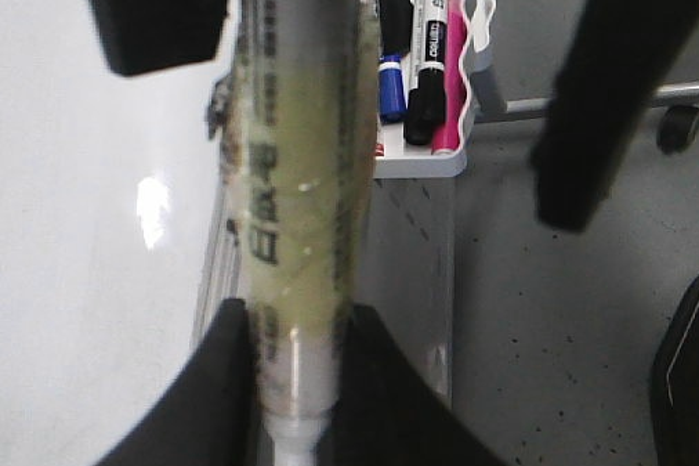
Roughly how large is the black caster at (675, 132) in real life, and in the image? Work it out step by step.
Physical span ≈ 7.8 cm
Opposite edges: (666, 152), (689, 105)
Span in pixels = √((689 - 666)² + (152 - 105)²) = 52 px
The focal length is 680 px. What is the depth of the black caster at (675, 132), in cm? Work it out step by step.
Depth = focal length × physical span / span in pixels = 680 × 7.8 / 52 = 102.0 cm
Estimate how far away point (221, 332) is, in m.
0.099
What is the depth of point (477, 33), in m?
0.422
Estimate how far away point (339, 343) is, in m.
0.095
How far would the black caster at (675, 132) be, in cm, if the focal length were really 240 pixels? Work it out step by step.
Depth = focal length × physical span / span in pixels = 240 × 7.8 / 52 = 36.0 cm
